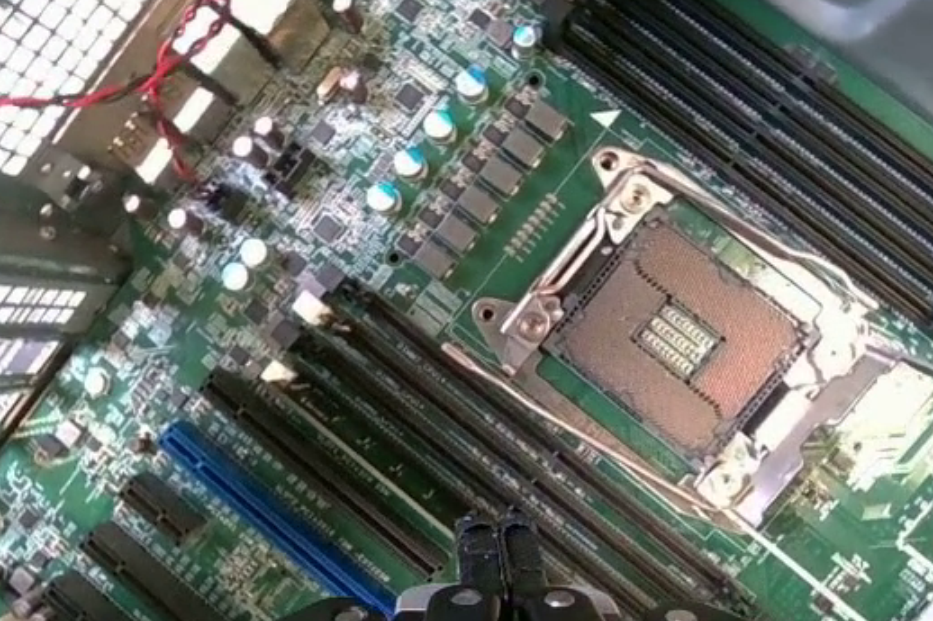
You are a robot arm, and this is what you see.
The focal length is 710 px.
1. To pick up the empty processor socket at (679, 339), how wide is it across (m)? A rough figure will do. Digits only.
0.06
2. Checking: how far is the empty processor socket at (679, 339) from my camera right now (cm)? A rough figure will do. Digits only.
20
